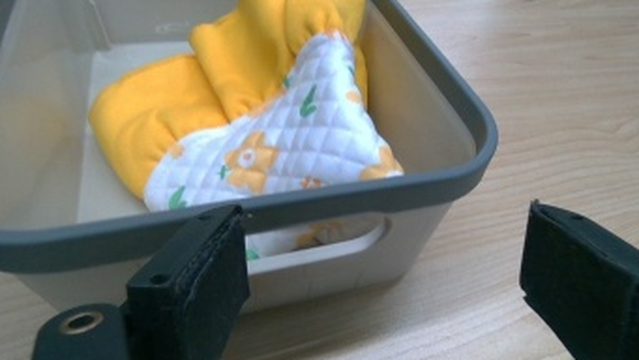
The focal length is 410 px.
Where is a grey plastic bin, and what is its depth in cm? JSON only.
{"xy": [62, 32], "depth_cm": 24.7}
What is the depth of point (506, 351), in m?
0.200
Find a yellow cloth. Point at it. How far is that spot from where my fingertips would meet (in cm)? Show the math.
Where the fingertips would meet: at (377, 233), depth ≈ 11.4 cm
Yellow cloth: at (186, 94), depth ≈ 23.4 cm
Forward = object depth − fingertip depth = 23.4 − 11.4 = 12.0 cm
Right of the fingertips ≈ -10.0 cm
Down from the fingertips ≈ -7.2 cm
Total distance = √(forward² + right² + down²) = √(12.0² + (-10.0)² + (-7.2)²) = 17.2 cm
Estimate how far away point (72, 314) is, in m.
0.065
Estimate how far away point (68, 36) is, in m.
0.257
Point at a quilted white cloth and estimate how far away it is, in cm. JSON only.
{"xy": [306, 145], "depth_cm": 17.0}
